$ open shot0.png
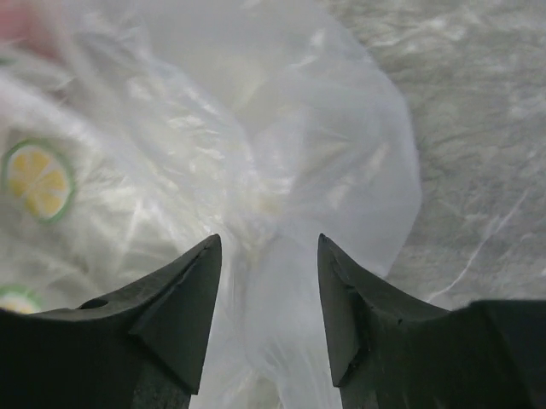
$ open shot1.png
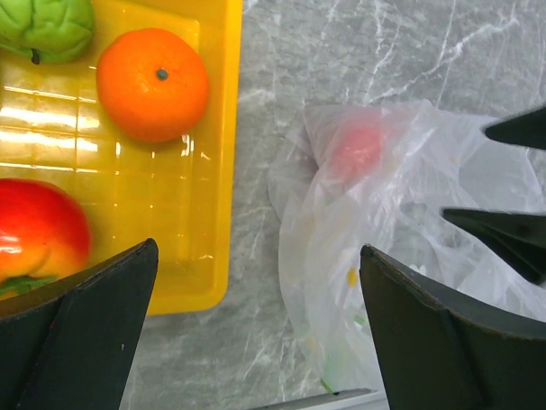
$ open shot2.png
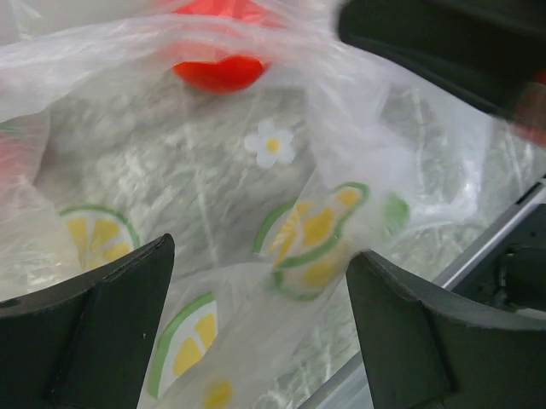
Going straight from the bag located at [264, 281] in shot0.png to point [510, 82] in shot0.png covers 20.6 cm.
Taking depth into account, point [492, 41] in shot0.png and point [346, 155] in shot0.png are 10.8 cm apart.
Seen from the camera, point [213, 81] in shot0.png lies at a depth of 22.6 cm.
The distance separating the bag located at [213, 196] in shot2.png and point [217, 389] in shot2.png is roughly 15.1 cm.
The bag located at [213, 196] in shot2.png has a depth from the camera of 26.0 cm.
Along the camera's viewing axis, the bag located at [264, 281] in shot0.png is 24.9 cm out.
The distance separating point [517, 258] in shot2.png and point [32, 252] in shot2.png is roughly 43.4 cm.
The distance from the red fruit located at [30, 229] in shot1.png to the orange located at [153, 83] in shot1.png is 11.2 cm.
